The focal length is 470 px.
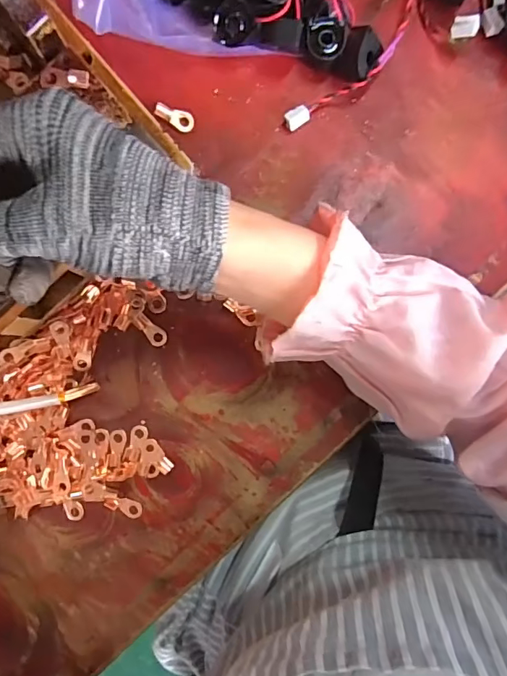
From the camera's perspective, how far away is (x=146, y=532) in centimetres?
31.4

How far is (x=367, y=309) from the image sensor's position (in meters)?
0.230

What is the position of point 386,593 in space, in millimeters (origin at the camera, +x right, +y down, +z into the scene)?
(67, 129, 231)

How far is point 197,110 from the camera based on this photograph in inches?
12.87

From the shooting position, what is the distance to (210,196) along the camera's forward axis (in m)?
0.194

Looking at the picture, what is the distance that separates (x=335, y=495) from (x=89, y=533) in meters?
0.196

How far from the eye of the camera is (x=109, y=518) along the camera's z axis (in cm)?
31.5

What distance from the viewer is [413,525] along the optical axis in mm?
357

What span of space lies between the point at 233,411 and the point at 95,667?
20.7 cm

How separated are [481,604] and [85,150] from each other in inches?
10.11

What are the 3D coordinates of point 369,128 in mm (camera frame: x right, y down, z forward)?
(77, -138, 329)

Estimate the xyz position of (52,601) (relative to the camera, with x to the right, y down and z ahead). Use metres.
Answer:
(-0.141, 0.185, 0.311)

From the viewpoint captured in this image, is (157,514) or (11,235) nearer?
(11,235)

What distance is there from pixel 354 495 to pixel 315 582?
0.286ft

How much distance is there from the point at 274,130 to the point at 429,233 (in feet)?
0.409

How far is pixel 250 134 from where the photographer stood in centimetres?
32.8

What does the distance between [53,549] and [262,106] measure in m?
0.335

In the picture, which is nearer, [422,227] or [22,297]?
[22,297]

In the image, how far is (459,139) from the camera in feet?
1.083

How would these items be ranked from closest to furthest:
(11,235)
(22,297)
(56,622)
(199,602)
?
(11,235) < (22,297) < (56,622) < (199,602)

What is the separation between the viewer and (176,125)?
1.063ft

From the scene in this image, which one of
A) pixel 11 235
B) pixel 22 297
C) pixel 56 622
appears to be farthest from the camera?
pixel 56 622

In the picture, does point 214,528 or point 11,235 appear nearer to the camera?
point 11,235
